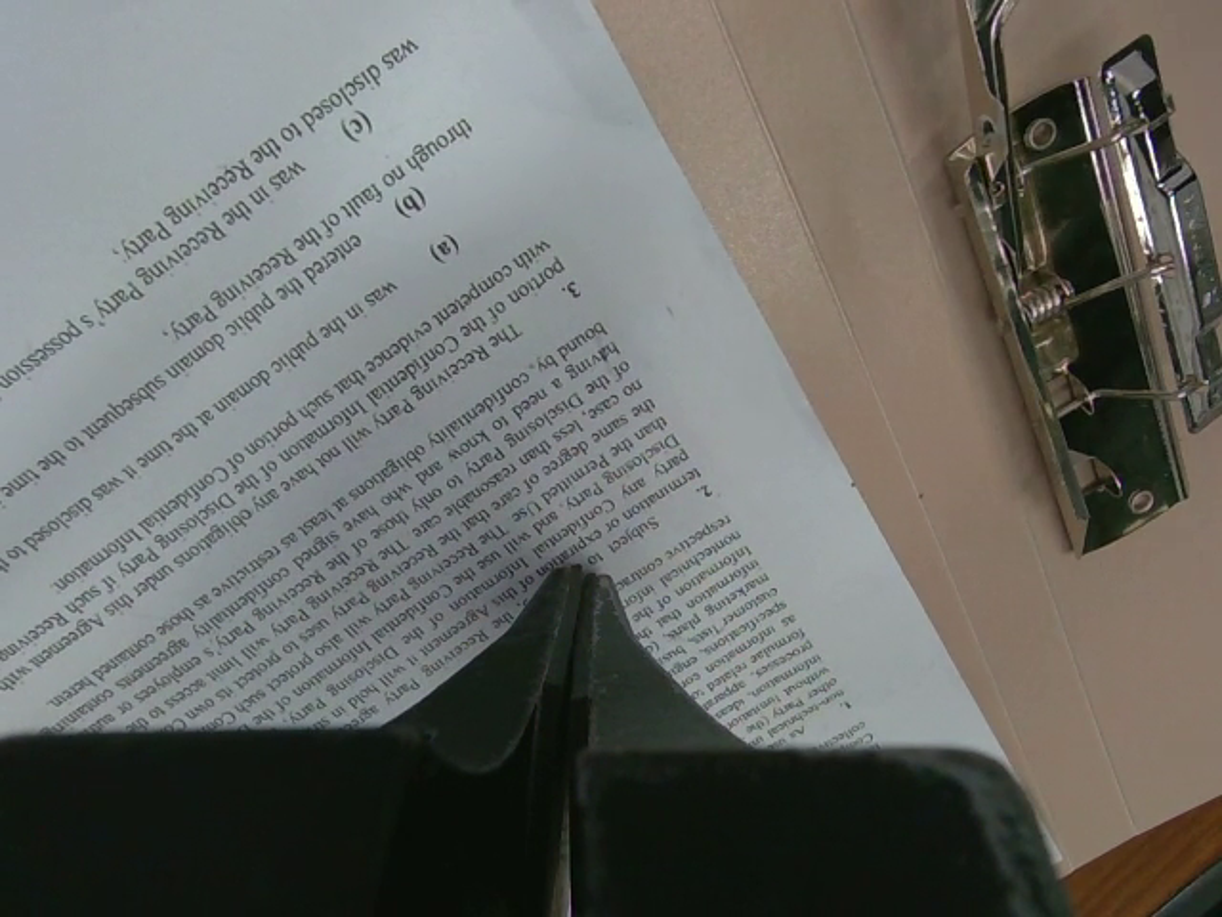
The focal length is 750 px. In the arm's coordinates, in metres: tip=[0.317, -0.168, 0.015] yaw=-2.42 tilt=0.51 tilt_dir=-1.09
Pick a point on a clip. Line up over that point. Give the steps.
Clip: at (1075, 186)
Going straight down, the gripper lands at: (582, 587)
Error right in the image ≈ 0.090 m
Error up in the image ≈ 0.077 m
Image right, in the arm's axes = (cos(yaw), sin(yaw)) = (cos(-2.42), sin(-2.42)) = (-0.751, -0.661)
Image up, in the arm's axes = (-sin(yaw), cos(yaw)) = (0.661, -0.751)
Move = error right · image right + error up · image up = 0.090 · (-0.751, -0.661) + 0.077 · (0.661, -0.751) = (-0.017, -0.117) m
Goal = tip + move = (0.317, -0.168) + (-0.017, -0.117) = (0.300, -0.285) m
Distance to move = √((-0.017)² + (-0.117)²) = 0.118 m
Lined up before moving (within 0.02 m)? 0.118 ≥ 0.02, so no
